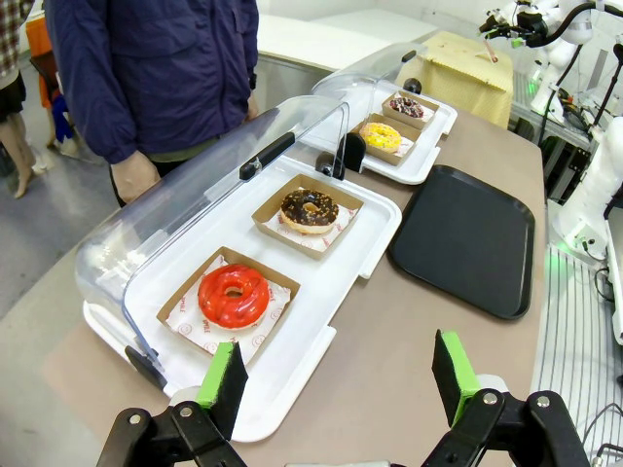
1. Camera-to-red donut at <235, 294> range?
44.2 cm
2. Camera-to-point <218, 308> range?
41.7 cm
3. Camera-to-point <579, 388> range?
53.9 cm
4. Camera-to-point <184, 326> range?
42.0 cm
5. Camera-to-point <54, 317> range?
125.9 cm
